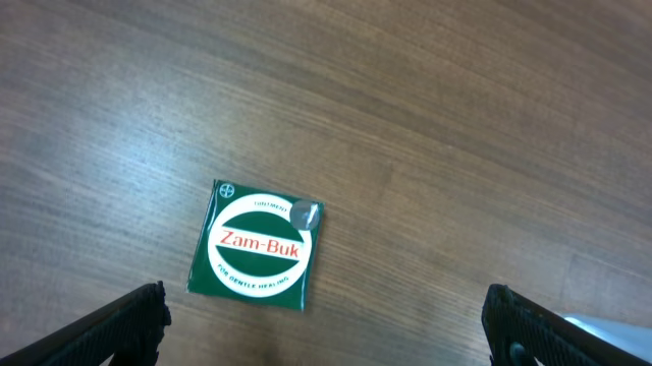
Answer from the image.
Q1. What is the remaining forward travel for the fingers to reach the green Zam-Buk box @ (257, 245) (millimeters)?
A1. roughly 76 mm

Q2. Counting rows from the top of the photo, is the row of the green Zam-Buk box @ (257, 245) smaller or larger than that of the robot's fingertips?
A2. smaller

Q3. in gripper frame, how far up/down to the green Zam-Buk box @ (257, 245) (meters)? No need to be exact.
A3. down: 0.04 m

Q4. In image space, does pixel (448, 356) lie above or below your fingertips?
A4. below

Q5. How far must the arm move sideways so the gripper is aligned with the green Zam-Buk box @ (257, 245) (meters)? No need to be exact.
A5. left: 0.04 m

